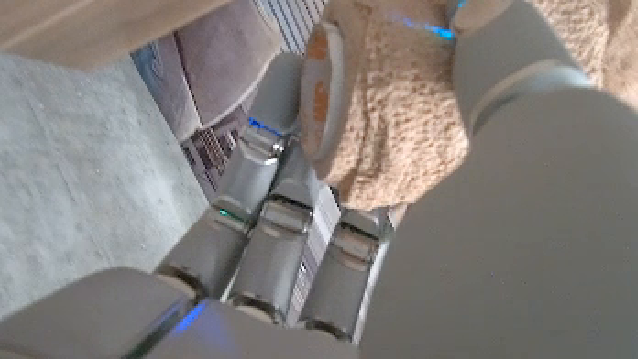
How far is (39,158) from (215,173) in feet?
0.826

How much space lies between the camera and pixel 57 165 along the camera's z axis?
1.887 ft

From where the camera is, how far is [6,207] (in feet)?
1.567

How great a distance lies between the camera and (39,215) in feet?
1.685

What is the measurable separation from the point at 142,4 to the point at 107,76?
0.222 meters

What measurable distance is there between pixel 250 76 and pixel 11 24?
308 millimetres

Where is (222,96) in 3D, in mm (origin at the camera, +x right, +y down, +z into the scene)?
(-158, -124, 713)

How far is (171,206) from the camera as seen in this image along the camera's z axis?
0.806 meters

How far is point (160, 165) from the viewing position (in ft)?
2.696

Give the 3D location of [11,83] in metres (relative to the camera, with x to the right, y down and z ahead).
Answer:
(-0.386, -0.108, 0.560)

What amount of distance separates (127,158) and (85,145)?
0.089 metres

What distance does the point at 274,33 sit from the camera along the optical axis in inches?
28.06

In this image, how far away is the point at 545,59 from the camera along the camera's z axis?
0.072 metres

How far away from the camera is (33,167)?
0.536m

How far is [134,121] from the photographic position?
79.7 centimetres

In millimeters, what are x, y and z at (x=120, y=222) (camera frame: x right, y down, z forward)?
(-304, 65, 645)
